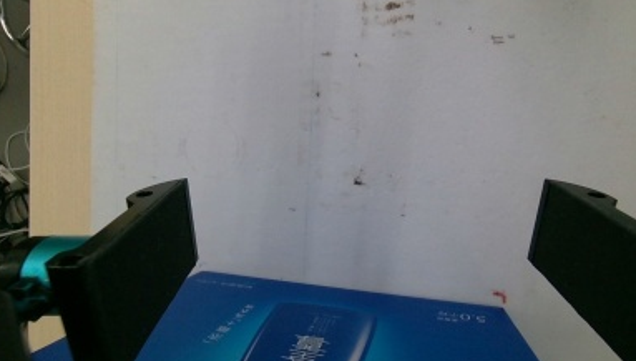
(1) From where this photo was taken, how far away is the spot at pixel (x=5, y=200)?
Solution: 116.2 centimetres.
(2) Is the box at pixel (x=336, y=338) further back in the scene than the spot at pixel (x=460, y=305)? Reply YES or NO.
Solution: NO.
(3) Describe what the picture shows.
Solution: A blue printed box lies at the bottom of a stained white surface with a light wood edge, between two black gripper fingers, with some cables visible at the left.
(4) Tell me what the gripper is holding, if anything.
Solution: The gripper isn't holding anything.
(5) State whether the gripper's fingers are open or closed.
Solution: Open, spread wide apart
